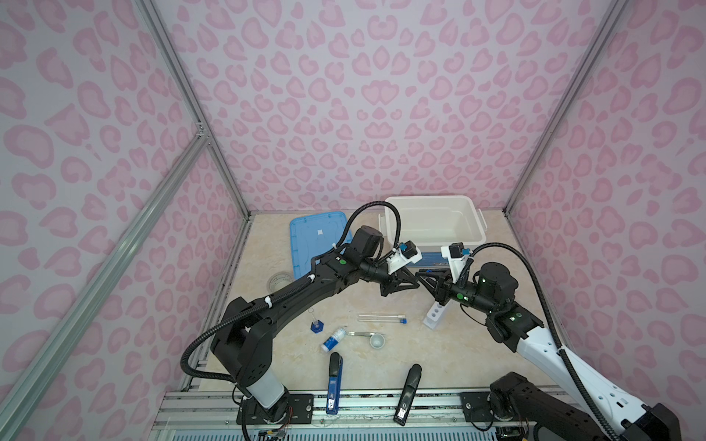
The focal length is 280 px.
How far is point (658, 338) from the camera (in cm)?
65.3
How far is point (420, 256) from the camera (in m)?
0.67
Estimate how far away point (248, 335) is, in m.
0.44
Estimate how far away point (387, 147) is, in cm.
103.6
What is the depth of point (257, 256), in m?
1.08
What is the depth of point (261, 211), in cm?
125.9
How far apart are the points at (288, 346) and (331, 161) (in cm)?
68.0
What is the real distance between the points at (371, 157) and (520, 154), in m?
0.57
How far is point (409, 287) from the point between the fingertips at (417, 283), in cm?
2.7
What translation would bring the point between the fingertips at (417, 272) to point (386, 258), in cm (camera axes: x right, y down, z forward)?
-9.0, -4.6, -8.3
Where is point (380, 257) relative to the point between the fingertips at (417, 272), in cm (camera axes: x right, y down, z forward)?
-10.3, -4.8, -8.2
